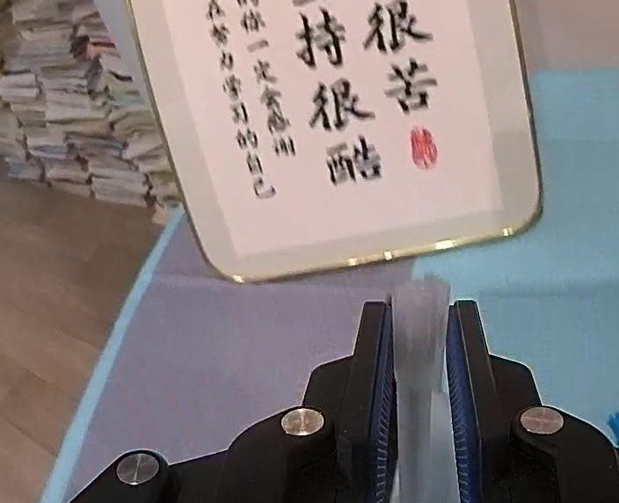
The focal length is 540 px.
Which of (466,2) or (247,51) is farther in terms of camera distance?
(247,51)

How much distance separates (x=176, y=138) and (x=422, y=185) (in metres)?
0.134

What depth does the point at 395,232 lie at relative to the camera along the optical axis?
0.936ft

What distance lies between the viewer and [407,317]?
0.423 feet

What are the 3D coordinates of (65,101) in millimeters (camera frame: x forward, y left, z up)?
(1071, 547, 302)

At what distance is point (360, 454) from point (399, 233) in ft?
0.701

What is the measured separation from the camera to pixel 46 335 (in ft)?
3.653

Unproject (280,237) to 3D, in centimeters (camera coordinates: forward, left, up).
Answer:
(29.8, 1.6, 0.7)

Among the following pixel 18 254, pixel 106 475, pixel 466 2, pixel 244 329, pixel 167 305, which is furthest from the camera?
pixel 18 254

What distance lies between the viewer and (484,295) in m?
0.262

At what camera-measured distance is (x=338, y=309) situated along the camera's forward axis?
286 millimetres

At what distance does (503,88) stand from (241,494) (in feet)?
0.753

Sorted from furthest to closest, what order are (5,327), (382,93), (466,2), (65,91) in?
1. (5,327)
2. (65,91)
3. (382,93)
4. (466,2)

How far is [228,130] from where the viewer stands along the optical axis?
0.276 meters

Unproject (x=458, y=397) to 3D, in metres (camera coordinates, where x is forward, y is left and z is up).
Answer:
(0.091, -0.025, -0.026)

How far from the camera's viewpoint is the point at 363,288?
0.290 meters

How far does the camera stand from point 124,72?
919 mm

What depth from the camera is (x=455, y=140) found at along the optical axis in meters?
0.257

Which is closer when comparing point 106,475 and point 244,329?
point 106,475

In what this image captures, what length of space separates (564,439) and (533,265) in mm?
206

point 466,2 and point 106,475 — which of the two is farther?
point 466,2

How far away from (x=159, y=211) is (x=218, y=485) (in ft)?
3.937

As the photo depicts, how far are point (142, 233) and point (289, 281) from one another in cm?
97.3
